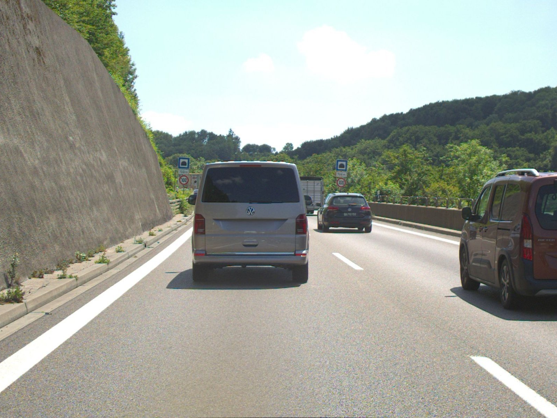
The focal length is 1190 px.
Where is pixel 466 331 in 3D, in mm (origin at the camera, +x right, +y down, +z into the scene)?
(2096, 1348, 13278)

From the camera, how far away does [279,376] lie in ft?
31.9

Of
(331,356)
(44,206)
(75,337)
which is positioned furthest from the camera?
(44,206)

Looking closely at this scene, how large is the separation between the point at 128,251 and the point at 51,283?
879 centimetres

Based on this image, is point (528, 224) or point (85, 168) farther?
point (85, 168)

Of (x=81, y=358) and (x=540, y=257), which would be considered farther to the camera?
(x=540, y=257)

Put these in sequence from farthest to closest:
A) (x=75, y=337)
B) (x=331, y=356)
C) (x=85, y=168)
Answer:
(x=85, y=168) → (x=75, y=337) → (x=331, y=356)

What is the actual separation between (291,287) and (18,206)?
4364 mm

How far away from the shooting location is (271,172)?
17942 mm

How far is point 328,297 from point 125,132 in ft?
68.2

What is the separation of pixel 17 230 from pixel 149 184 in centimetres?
2344

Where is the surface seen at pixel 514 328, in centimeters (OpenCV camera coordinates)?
(268, 135, 1358)

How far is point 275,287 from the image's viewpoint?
61.1 feet

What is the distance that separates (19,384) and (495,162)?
6333 centimetres

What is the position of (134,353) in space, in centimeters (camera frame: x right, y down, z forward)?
(-135, 134, 1120)

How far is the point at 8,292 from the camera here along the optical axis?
15673 millimetres

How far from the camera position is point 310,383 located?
9420mm

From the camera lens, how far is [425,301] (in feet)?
55.1

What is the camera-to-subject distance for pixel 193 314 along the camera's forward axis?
14523 mm

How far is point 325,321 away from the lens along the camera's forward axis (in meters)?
13.9

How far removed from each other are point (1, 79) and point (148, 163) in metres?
23.0

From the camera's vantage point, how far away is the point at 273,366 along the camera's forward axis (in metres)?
10.3

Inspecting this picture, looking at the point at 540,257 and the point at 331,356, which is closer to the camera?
the point at 331,356
